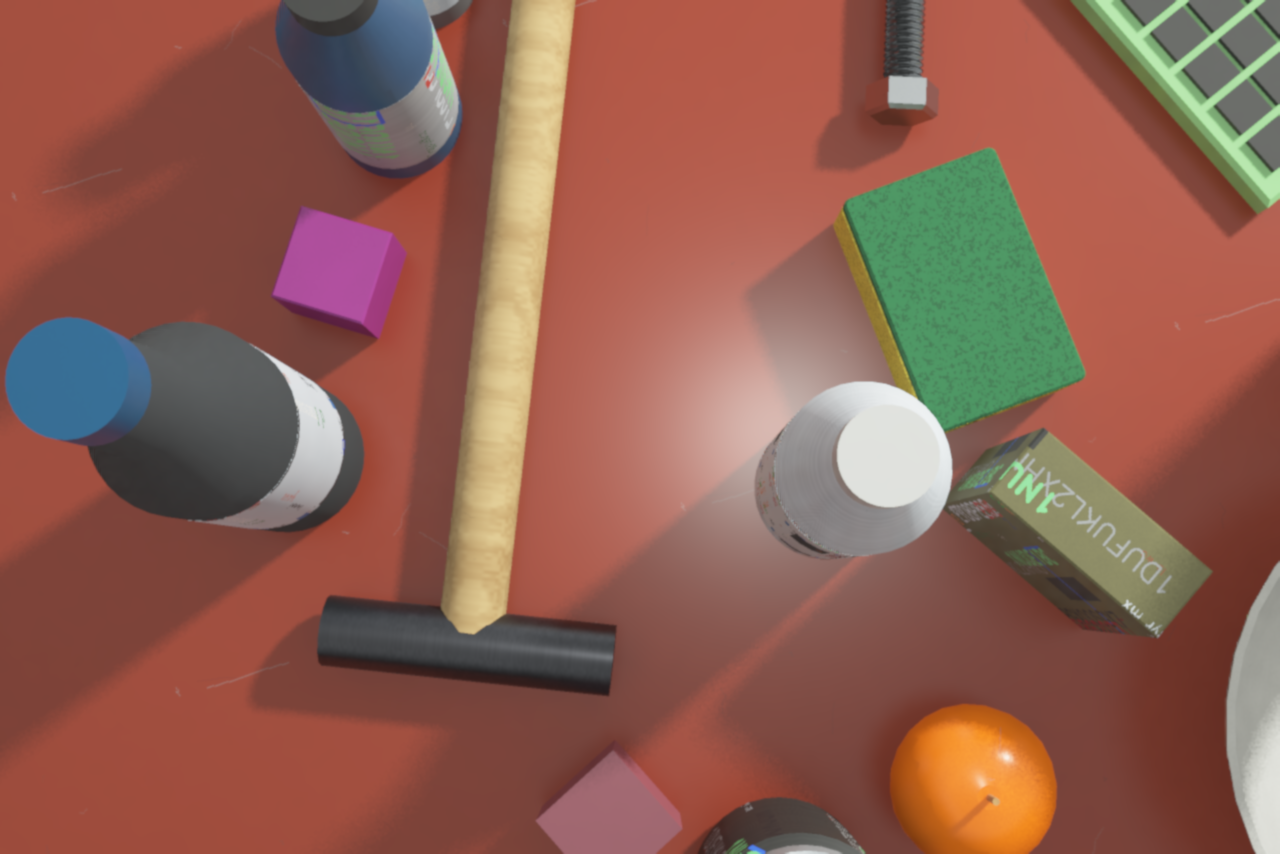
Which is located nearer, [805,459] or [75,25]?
[805,459]

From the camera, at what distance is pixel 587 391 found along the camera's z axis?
60.1cm

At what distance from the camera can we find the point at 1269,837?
1.798ft

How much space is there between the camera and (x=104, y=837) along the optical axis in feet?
1.92

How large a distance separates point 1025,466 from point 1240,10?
0.740 ft

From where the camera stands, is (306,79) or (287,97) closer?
(306,79)

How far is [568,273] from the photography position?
606 millimetres

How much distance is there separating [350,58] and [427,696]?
244mm

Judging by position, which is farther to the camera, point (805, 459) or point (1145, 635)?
point (1145, 635)

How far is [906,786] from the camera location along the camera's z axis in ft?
1.79

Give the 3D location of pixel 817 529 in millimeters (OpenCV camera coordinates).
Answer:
(56, 33, 483)

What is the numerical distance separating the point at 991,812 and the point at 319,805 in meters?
0.25

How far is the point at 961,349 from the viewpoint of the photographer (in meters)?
0.57

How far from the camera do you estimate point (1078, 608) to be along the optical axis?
56.1 cm

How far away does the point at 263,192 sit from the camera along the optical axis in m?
0.61

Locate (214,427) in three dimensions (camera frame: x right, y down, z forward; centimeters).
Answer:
(-12.1, 0.0, 43.1)

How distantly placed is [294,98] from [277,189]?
38mm
